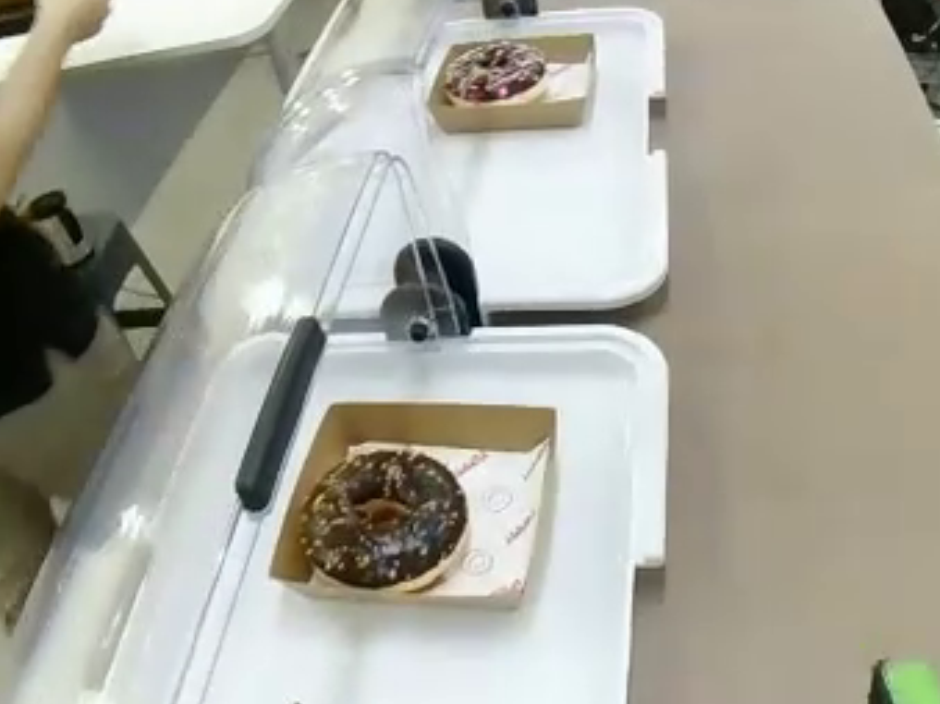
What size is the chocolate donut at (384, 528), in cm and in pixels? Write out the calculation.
Physical size ≈ 8.9 cm
Opposite edges: (307, 514), (468, 525)
Apparent size = √((468 - 307)² + (525 - 514)²) = 161 px
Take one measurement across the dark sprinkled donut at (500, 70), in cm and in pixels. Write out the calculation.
Physical size ≈ 8.8 cm
Opposite edges: (447, 73), (544, 73)
Apparent size = 544 - 447 = 97 px
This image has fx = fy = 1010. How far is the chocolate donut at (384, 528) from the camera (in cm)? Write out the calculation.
Distance from the camera = focal length · physical size / apparent size = 1010 · 8.9 / 161 = 55.8 cm
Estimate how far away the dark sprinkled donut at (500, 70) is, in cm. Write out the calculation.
Distance from the camera = focal length · physical size / apparent size = 1010 · 8.8 / 97 = 91.6 cm
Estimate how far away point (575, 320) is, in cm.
67.8
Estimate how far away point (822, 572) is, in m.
0.524
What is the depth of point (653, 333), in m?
0.665
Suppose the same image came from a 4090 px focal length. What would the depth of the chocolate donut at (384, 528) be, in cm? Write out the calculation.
Distance from the camera = focal length · physical size / apparent size = 4090 · 8.9 / 161 = 226.1 cm
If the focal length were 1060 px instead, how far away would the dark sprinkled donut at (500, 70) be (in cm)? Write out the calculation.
Distance from the camera = focal length · physical size / apparent size = 1060 · 8.8 / 97 = 96.2 cm
